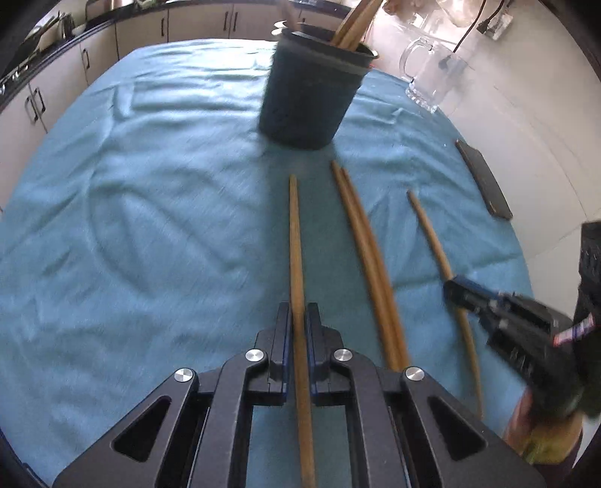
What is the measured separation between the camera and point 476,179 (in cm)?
27.8

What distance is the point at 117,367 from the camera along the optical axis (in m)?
0.087

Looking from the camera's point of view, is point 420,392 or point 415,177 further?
point 415,177

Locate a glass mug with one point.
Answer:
[428,79]

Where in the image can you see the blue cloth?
[150, 225]

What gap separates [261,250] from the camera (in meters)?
0.142

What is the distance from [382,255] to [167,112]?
0.242 meters

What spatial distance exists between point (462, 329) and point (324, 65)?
0.751ft

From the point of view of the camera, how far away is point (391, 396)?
0.060 meters

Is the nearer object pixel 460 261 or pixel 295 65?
pixel 295 65

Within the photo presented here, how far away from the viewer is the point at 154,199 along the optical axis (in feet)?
0.446

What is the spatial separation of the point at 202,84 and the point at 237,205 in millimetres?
196

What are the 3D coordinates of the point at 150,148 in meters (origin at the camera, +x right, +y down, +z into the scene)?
(-0.126, -0.086, 0.152)

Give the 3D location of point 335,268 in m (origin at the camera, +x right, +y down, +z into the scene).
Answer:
(0.024, 0.012, 0.149)

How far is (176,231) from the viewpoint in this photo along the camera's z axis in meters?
0.132

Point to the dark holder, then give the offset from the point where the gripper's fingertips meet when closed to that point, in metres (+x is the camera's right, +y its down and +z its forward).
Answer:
[311, 93], offset (0.010, -0.147, 0.007)

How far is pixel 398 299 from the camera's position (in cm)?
15.1

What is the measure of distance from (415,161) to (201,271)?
0.253 m

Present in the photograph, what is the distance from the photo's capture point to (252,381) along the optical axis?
0.220 feet
